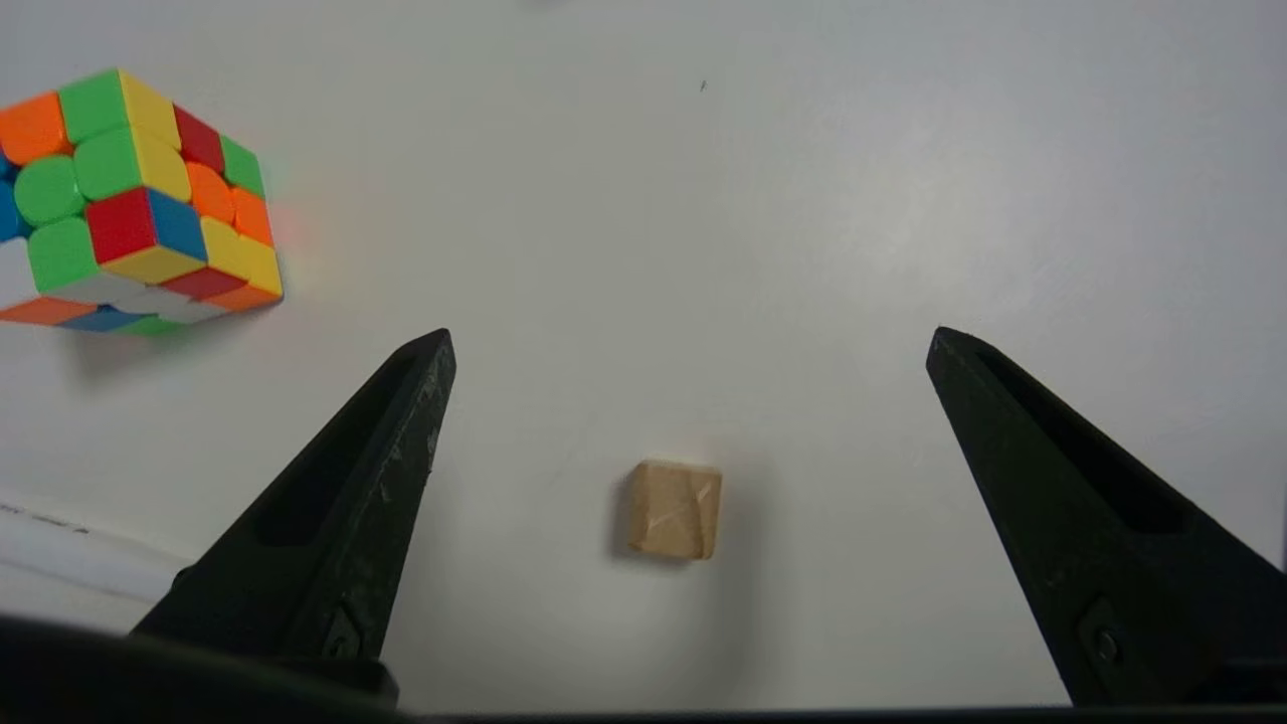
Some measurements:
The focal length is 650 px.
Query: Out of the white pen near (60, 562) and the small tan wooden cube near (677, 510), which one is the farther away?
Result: The white pen.
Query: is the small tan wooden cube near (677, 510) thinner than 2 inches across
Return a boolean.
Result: True
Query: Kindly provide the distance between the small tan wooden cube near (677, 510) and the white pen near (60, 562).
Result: 232 millimetres.
